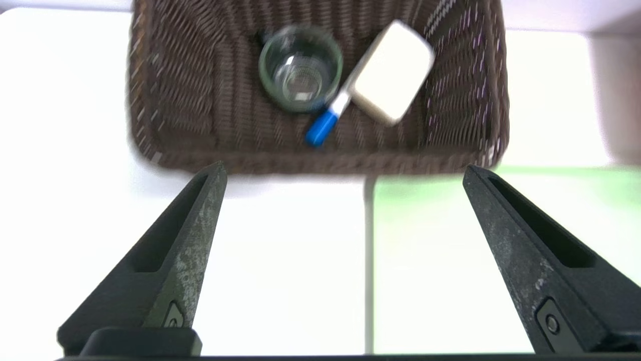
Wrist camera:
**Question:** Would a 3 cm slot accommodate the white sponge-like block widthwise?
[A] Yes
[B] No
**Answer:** B

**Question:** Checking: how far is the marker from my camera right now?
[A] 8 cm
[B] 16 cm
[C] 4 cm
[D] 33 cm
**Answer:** D

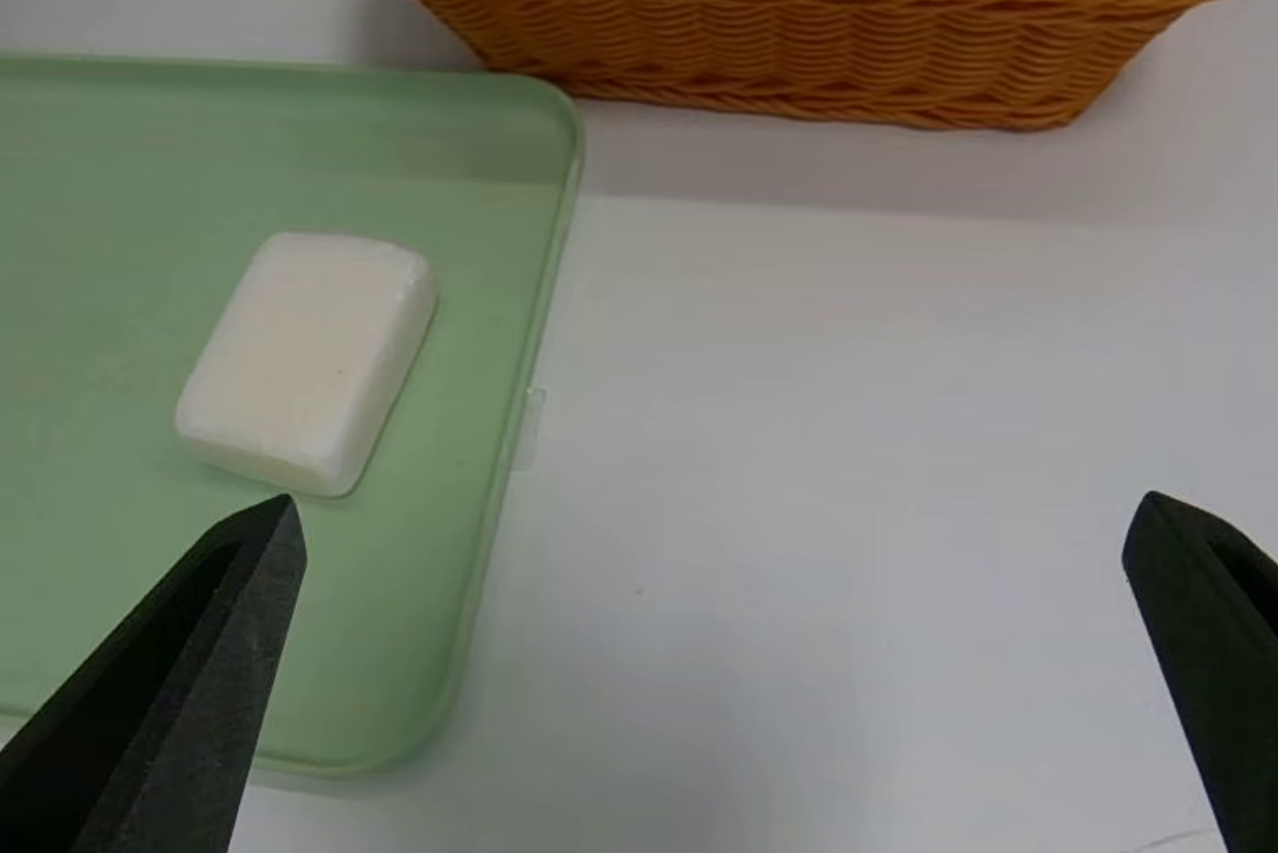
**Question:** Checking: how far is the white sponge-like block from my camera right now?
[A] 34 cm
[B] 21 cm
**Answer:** A

